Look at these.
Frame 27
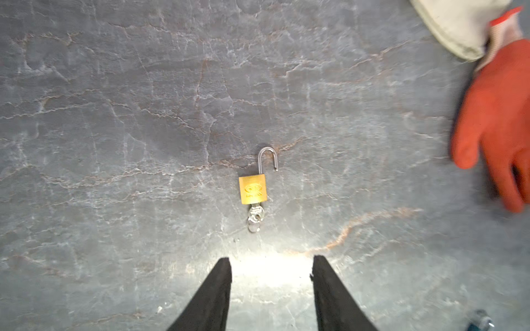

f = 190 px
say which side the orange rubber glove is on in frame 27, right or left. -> Right
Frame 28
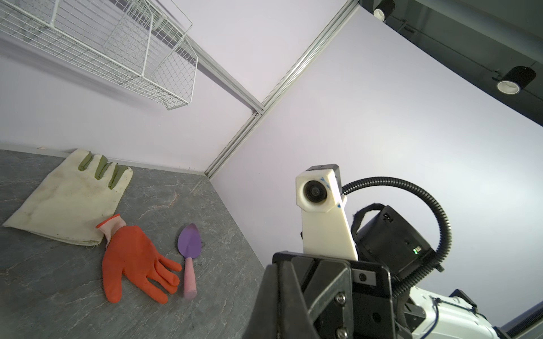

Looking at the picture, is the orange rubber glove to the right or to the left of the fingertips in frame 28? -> Left
